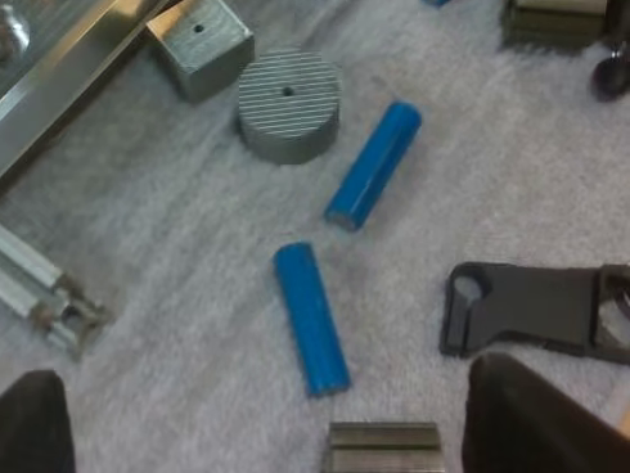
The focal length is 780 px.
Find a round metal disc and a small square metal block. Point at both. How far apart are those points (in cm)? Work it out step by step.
Round metal disc: pixel (288, 88), depth ≈ 37.2 cm
Small square metal block: pixel (206, 43), depth ≈ 38.7 cm
Difference across the image ≈ 4.6 cm
Depth difference = 38.7 − 37.2 = 1.5 cm
Straight-line distance = √(difference across the image² + depth difference²) = √(4.6² + 1.5²) = 4.8 cm
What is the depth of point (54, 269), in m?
0.348
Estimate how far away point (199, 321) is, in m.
0.353
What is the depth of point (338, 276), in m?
0.357
